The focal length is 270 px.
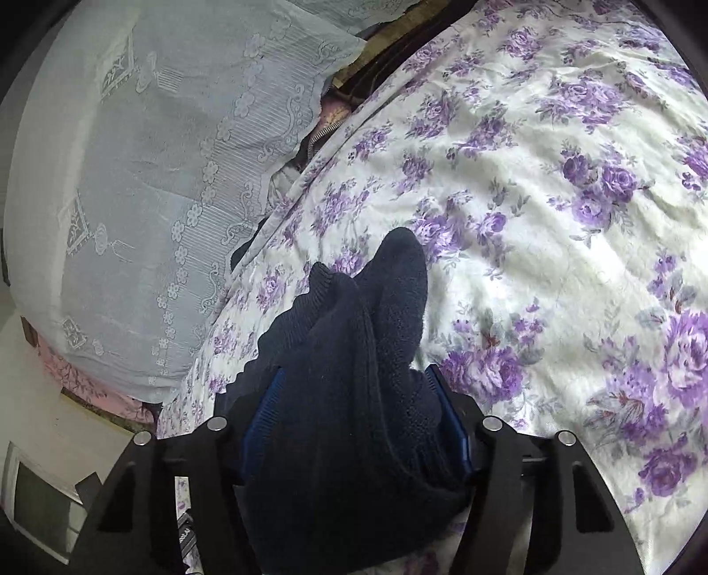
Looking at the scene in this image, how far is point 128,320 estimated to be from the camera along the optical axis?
0.62 metres

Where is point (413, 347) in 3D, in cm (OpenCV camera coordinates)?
(2.4, 2.0, 11.2)

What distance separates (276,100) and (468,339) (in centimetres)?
49.9

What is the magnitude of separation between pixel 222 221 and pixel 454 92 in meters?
0.53

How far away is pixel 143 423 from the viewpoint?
1131 millimetres

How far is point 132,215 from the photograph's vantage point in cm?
47.3

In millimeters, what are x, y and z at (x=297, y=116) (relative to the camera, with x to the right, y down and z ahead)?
(-108, -335, 404)

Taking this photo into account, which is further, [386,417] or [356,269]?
[356,269]

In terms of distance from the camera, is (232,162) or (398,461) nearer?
(398,461)

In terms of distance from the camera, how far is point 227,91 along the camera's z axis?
347 millimetres

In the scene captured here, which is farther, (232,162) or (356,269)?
(232,162)

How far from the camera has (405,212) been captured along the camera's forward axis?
19.6 cm

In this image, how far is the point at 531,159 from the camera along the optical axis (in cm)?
11.0

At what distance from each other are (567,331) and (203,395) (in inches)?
20.46

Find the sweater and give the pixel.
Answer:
[354,376]

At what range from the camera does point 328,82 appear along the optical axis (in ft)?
1.20

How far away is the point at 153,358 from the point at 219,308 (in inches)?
17.03

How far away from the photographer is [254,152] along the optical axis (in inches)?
17.51
